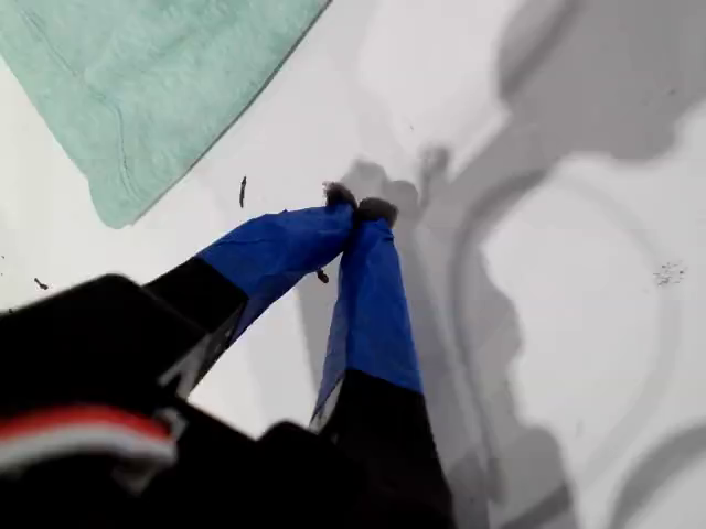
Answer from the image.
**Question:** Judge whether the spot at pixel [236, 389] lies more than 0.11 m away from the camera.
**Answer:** Yes

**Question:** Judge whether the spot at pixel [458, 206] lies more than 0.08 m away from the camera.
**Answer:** Yes

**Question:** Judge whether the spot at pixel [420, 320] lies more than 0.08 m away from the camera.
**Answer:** Yes

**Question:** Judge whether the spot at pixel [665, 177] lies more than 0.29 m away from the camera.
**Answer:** No

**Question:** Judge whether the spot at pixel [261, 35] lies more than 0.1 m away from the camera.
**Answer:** Yes

